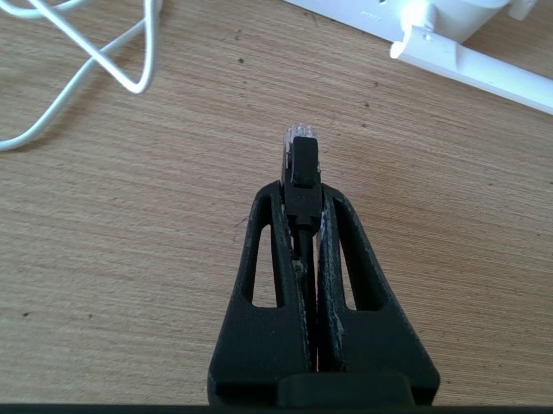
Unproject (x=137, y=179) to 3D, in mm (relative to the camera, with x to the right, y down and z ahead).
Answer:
(-49, -10, 131)

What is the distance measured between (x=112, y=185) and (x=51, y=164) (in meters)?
0.021

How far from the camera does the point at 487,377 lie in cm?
14.0

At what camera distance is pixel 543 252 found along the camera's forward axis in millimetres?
161

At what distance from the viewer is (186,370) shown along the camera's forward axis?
119mm

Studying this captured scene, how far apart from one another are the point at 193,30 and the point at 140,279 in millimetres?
99

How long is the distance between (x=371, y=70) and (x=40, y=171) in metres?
0.135

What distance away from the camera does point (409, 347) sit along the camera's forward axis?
73 millimetres

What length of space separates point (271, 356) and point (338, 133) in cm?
10.3

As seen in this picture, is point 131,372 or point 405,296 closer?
point 131,372

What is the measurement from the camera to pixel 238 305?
0.081 meters

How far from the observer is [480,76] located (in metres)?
0.155

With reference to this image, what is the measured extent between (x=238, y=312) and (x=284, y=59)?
11.3 cm

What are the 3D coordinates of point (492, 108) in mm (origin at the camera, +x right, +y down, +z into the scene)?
(99, -45, 175)

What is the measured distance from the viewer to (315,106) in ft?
0.501

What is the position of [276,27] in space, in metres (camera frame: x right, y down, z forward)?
(0.000, -0.075, 0.158)

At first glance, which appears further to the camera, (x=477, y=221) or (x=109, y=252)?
(x=477, y=221)

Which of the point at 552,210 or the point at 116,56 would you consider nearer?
the point at 116,56

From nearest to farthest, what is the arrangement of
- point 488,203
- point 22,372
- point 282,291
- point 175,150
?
point 282,291, point 22,372, point 175,150, point 488,203

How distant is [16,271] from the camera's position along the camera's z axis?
115mm

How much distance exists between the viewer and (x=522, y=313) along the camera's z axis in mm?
151

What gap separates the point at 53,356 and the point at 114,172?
0.202 feet

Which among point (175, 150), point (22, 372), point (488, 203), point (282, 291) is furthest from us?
point (488, 203)
